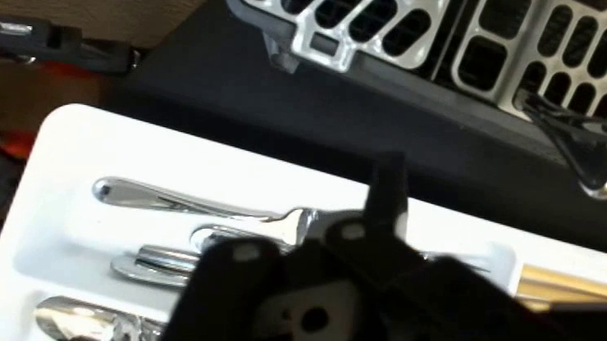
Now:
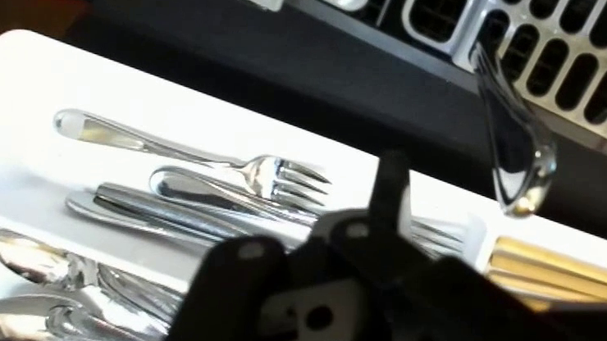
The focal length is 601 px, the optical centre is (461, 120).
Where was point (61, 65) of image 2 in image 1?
[108, 135]
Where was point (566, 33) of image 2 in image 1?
[593, 77]
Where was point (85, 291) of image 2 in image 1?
out of view
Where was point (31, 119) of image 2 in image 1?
[74, 188]
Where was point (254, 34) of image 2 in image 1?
[283, 96]
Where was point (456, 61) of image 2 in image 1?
[501, 106]
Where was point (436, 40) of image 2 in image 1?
[482, 90]
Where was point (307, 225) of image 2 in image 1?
hidden
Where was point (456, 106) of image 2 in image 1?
[471, 150]
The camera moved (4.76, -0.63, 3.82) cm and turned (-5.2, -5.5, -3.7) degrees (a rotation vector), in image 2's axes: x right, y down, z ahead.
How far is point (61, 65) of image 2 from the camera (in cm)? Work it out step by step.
In image 1: (108, 135)
Lens distortion: small
With the camera's turn undone = (108, 135) rotated by (5.2, 5.5, 3.7) degrees = (182, 61)
Parallax in x = 182 - 61 = 121 px
Pixels from centre = 182 - 461 = -279 px
Depth = (focal length * move right - pixels from centre * move ahead) / parallax = (601 * 4.76 - (-279) * 3.82) / 121 = (2860.76 - (-1065.78)) / 121 = 3926.54 / 121 = 32.5 cm
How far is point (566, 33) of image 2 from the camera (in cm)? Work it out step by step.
In image 1: (593, 77)
Lens distortion: small
With the camera's turn undone = (593, 77) rotated by (5.2, 5.5, 3.7) degrees = (661, 31)
Parallax in x = 661 - 566 = 95 px
Pixels from centre = 661 - 461 = 200 px
Depth = (focal length * move right - pixels from centre * move ahead) / parallax = (601 * 4.76 - 200 * 3.82) / 95 = (2860.76 - 764) / 95 = 2096.76 / 95 = 22.1 cm
